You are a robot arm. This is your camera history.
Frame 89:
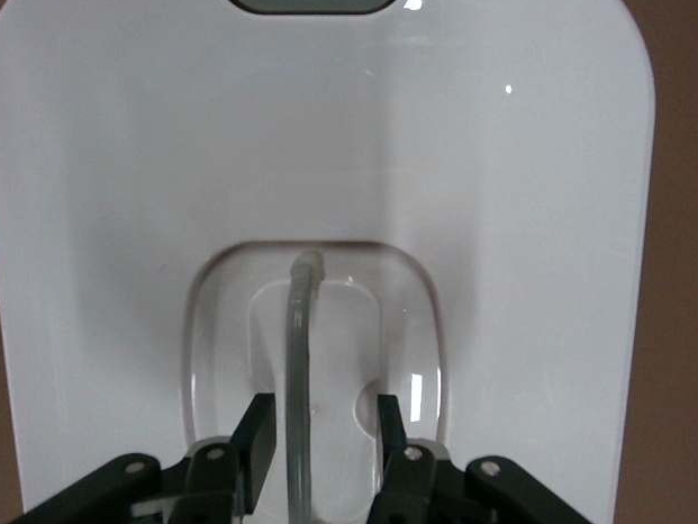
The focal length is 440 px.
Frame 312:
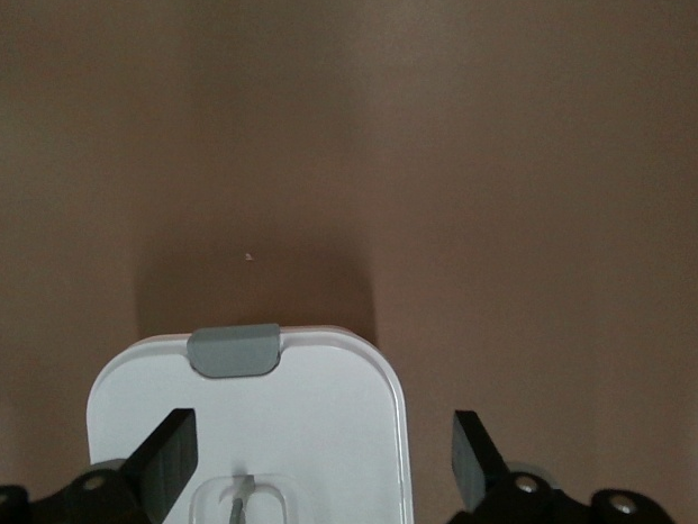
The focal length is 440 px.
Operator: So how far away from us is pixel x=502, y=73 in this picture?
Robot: 436 millimeters
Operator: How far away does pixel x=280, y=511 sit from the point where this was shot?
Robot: 314 millimeters
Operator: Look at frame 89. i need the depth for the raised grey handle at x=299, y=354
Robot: 157 millimeters
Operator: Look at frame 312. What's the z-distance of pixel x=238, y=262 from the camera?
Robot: 458 millimeters
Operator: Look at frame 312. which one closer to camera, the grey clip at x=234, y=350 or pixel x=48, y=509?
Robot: Pixel x=48, y=509
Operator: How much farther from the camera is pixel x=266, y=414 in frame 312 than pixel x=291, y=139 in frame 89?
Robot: 160 millimeters
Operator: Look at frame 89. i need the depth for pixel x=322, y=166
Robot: 148 millimeters
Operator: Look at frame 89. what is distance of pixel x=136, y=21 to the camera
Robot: 139 millimeters
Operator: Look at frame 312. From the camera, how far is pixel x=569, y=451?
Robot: 460 millimeters
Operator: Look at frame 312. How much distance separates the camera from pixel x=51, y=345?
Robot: 472 millimeters
